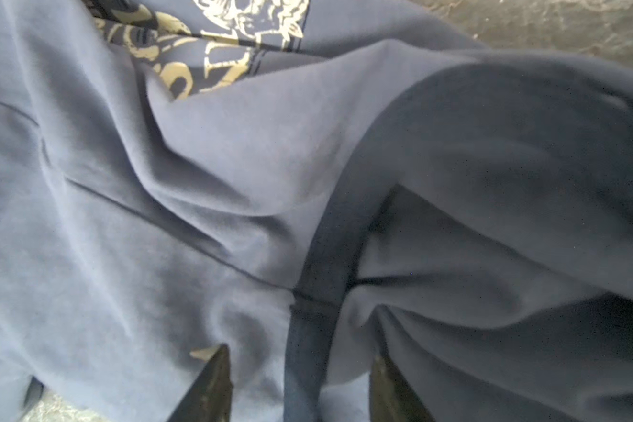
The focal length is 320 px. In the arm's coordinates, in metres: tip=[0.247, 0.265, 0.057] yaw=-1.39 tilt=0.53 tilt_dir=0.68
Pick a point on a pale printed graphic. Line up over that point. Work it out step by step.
Pale printed graphic: pixel (229, 25)
Spot straight below the gripper: (316, 332)
Gap right in the image ≈ -0.037 m
Gap up in the image ≈ 0.109 m
Image right, in the arm's axes = (cos(yaw), sin(yaw)) = (cos(-1.39), sin(-1.39)) = (0.180, -0.984)
Image up, in the arm's axes = (-sin(yaw), cos(yaw)) = (0.984, 0.180)
Move = gap right × image right + gap up × image up = -0.037 × (0.180, -0.984) + 0.109 × (0.984, 0.180) = (0.101, 0.056) m
Goal = tip + move = (0.247, 0.265) + (0.101, 0.056) = (0.348, 0.321) m
Length of the move = √(0.101² + 0.056²) = 0.115 m
Lined up before the move (within 0.02 m)? 0.115 ≥ 0.02, so no
